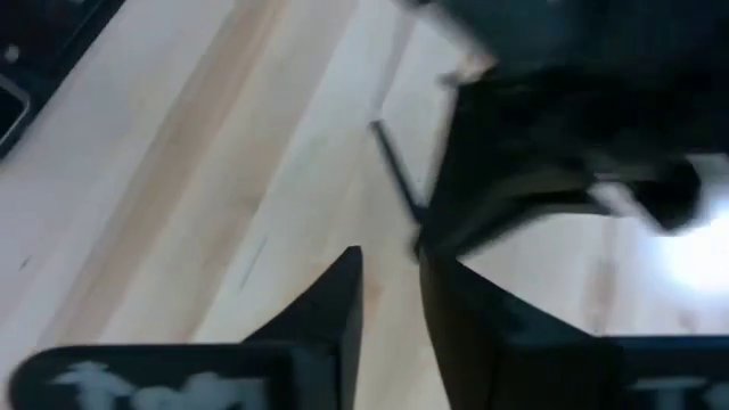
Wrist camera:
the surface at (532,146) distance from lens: 12 cm
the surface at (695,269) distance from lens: 27 cm
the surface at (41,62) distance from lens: 21 cm
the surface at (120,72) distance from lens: 22 cm
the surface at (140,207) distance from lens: 21 cm
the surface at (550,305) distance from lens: 24 cm
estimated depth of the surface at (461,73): 27 cm
